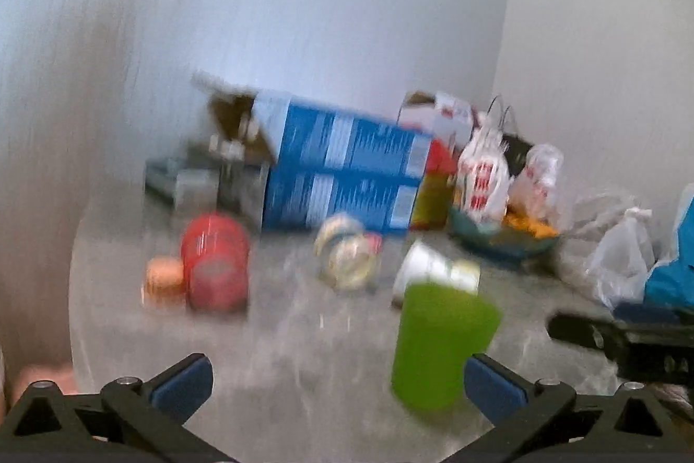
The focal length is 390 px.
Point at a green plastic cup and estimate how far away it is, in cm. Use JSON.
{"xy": [448, 325], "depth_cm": 24.2}
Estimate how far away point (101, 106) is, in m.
0.581
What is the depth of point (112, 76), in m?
0.569
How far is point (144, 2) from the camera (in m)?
0.537
